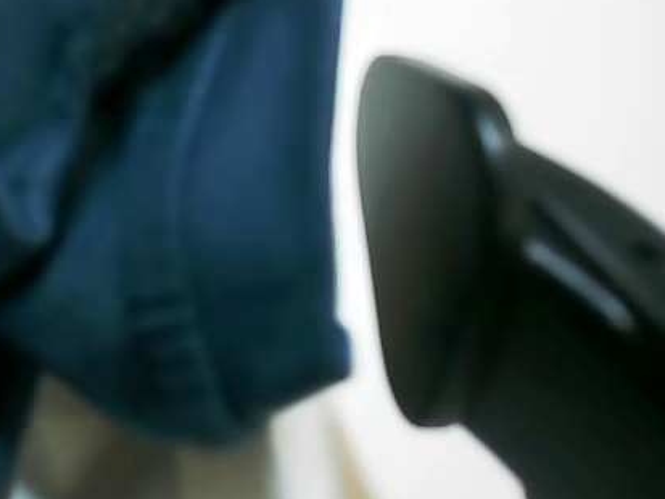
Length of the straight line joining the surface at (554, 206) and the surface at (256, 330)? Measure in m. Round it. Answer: 0.04
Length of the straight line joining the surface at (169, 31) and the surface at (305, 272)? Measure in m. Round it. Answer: 0.04
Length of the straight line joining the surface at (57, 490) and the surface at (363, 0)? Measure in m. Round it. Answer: 0.13
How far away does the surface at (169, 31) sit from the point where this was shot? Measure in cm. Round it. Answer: 12
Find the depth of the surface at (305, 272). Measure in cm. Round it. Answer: 11
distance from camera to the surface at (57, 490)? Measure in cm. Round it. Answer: 14
